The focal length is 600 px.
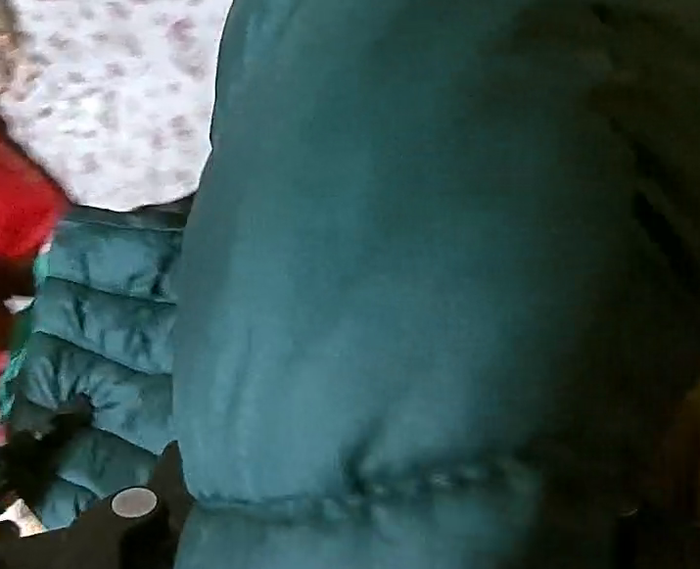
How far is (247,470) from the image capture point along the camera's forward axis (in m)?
0.07

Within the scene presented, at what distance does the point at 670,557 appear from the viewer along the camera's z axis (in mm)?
65

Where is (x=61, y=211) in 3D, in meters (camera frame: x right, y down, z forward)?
(-0.483, -0.115, 0.922)

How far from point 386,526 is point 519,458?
15mm

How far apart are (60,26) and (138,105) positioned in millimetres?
148

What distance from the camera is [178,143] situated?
2.032 ft

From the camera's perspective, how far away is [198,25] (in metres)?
0.48

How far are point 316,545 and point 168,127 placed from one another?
62.3 cm

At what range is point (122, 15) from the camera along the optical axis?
553 mm

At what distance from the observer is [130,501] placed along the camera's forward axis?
0.08 meters

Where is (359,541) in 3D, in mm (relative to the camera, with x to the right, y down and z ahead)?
(1, 27, 60)

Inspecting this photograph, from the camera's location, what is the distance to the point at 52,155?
0.87 meters

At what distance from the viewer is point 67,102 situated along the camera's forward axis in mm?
777

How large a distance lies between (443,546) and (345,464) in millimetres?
14

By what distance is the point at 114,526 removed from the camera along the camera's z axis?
7.7cm

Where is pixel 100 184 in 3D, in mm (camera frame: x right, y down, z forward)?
(-359, -138, 805)
